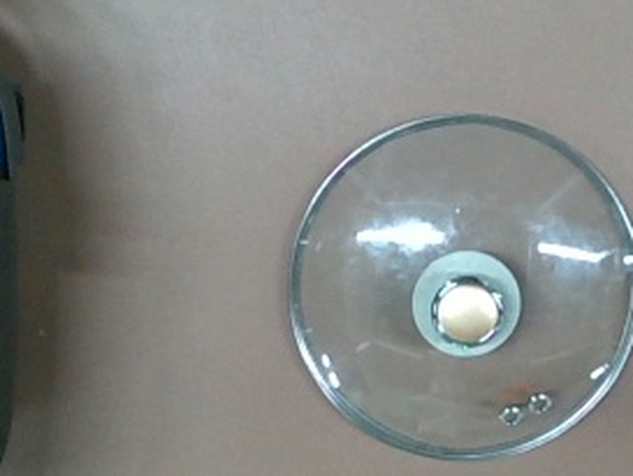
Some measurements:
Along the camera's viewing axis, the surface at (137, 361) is 65.0cm out.
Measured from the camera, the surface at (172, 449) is 65.6cm away.
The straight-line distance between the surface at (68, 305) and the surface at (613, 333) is 37.9cm.
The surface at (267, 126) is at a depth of 61.6cm.
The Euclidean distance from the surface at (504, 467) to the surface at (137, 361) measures 27.1cm.
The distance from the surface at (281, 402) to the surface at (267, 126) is 19.2cm.
